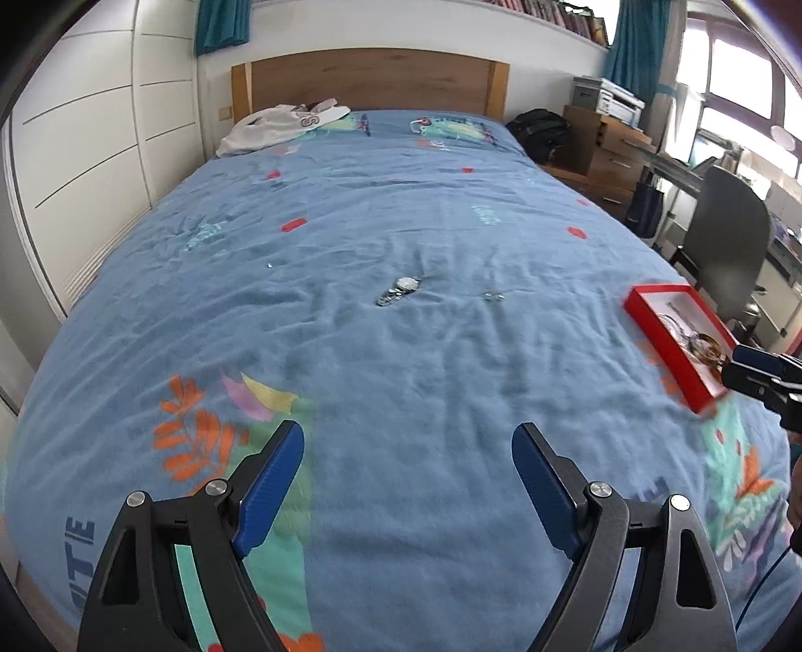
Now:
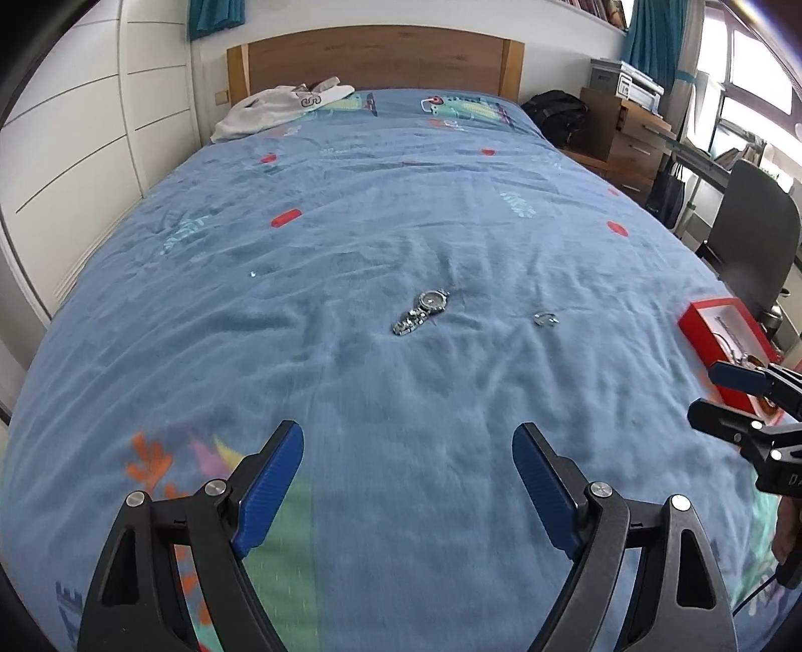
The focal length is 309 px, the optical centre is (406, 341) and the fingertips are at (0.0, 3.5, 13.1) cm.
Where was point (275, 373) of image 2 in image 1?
[289, 328]
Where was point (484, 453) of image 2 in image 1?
[441, 382]
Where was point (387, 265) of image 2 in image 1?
[374, 259]
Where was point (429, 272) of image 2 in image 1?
[405, 264]
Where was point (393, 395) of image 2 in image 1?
[375, 343]
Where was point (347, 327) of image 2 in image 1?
[343, 300]
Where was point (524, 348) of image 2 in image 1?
[475, 315]
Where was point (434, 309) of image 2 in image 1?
[408, 290]
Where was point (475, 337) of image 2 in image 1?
[437, 307]
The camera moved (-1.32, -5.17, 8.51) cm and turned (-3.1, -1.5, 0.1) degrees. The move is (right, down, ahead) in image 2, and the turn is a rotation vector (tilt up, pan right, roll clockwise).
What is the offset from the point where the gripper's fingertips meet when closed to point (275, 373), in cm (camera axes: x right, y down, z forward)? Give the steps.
In image 1: (289, 328)
Lens distortion: too large to triangulate
Depth ≈ 21.3 cm
Right of the camera ≈ -9.7 cm
Down from the camera ≈ 2.4 cm
From the fingertips = (right, down, depth) − fingertips = (-9.7, 2.4, 21.3) − (0.0, 3.5, 13.1) = (-9.7, -1.1, 8.2) cm
Between the fingers? no
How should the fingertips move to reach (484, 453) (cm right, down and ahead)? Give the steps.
In image 1: (441, 382)
Lens distortion: too large to triangulate
Depth ≈ 18.8 cm
Right of the camera ≈ 5.1 cm
Down from the camera ≈ 7.3 cm
From the fingertips = (right, down, depth) − fingertips = (5.1, 7.3, 18.8) − (0.0, 3.5, 13.1) = (5.1, 3.8, 5.7) cm
Between the fingers? no
